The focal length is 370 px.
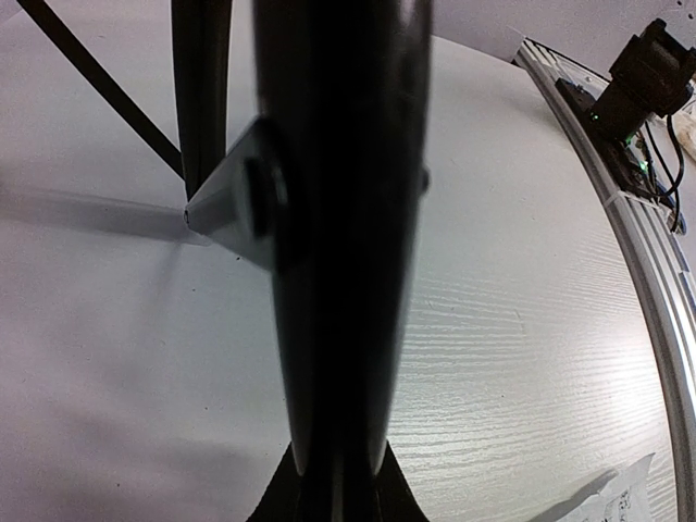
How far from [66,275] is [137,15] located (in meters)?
0.320

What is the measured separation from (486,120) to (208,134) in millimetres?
279

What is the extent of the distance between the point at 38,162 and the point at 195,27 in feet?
0.601

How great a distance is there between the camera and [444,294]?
200mm

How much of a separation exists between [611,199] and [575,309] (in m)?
0.168

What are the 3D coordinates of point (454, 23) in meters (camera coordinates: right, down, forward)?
(0.160, -0.317, 0.423)

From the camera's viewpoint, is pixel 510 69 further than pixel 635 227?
Yes

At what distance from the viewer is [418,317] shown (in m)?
0.189

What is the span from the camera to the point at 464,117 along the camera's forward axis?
30.5cm

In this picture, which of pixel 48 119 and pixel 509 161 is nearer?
pixel 48 119

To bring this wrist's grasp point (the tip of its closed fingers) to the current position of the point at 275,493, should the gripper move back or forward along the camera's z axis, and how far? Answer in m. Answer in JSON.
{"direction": "back", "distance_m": 0.032}

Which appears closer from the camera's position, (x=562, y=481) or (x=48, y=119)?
(x=562, y=481)

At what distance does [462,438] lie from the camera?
0.518ft

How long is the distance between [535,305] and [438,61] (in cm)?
28.7

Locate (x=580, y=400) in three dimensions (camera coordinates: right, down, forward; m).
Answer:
(0.148, 0.089, 0.181)

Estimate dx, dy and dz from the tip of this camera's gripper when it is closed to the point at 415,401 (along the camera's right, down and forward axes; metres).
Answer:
(0.037, 0.017, 0.071)

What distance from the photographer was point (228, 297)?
0.563 ft

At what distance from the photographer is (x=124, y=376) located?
5.49 inches

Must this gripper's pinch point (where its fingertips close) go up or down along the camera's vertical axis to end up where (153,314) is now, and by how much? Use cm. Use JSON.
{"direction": "up", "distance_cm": 2.5}

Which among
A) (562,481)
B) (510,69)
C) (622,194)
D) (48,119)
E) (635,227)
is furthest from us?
(510,69)

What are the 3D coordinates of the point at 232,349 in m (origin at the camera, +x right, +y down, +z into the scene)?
(-0.047, 0.043, 0.159)

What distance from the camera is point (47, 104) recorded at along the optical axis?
8.36 inches

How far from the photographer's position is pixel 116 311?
153 millimetres

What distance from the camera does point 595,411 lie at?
0.587 ft

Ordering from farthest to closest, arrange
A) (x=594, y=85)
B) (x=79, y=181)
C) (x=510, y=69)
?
(x=594, y=85) → (x=510, y=69) → (x=79, y=181)

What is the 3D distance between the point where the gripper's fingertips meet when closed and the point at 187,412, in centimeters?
7.9

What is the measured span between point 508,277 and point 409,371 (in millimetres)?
96
